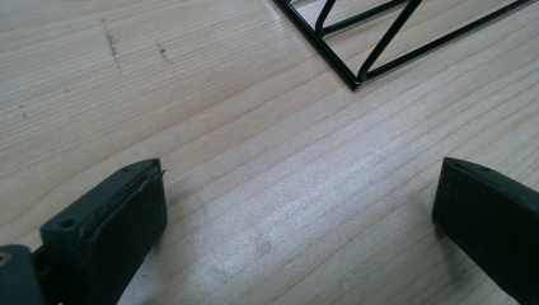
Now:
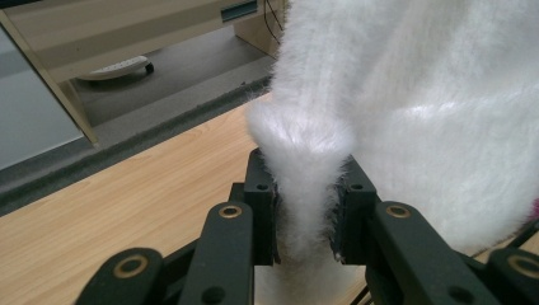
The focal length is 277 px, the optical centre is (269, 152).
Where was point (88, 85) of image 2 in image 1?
out of view
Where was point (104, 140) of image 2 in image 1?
out of view
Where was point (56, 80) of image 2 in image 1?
out of view
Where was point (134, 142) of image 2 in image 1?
out of view
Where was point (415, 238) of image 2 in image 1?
on the gripper
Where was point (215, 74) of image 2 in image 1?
out of view
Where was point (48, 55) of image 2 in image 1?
out of view
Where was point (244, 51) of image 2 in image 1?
out of view
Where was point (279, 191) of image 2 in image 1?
moved
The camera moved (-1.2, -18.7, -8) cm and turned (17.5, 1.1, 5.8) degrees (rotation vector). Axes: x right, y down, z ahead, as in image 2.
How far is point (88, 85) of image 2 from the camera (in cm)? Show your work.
Match in image 1: out of view, so can't triangulate
Depth ≈ 164.3 cm
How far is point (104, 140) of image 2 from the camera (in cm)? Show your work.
Match in image 1: out of view, so can't triangulate
Depth ≈ 131.0 cm
